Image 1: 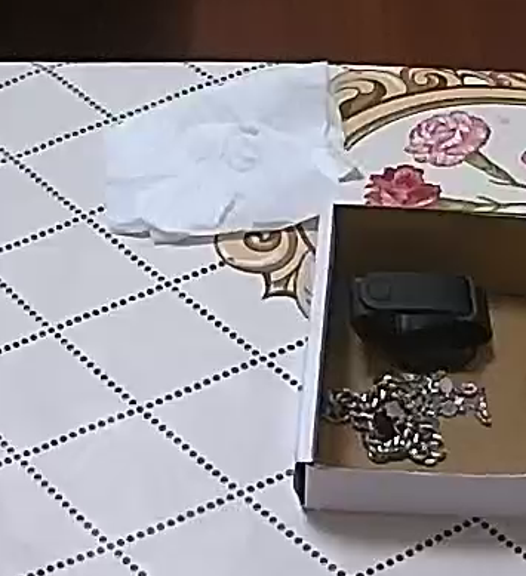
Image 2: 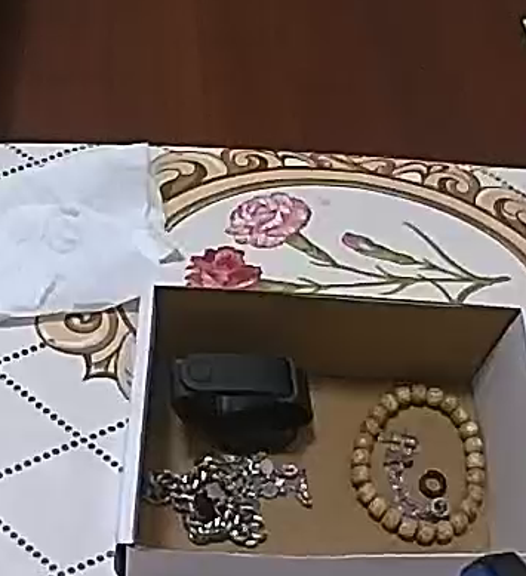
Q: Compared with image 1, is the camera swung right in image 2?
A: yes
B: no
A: A
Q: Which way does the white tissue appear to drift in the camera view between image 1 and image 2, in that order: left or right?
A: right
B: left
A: B
